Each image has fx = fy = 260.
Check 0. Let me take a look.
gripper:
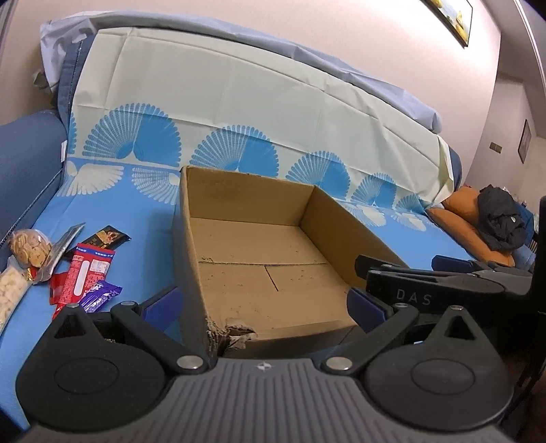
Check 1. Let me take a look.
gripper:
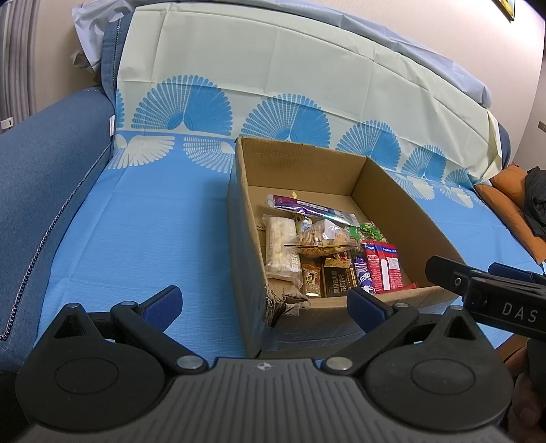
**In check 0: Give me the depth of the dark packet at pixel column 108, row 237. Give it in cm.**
36.2 centimetres.

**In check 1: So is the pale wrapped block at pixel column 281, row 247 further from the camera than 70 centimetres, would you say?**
No.

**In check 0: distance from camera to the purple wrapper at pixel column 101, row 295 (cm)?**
24.6 centimetres.

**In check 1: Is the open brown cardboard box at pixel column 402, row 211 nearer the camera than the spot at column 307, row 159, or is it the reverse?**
The open brown cardboard box at pixel column 402, row 211.

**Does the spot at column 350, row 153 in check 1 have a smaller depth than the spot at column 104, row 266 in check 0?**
No.

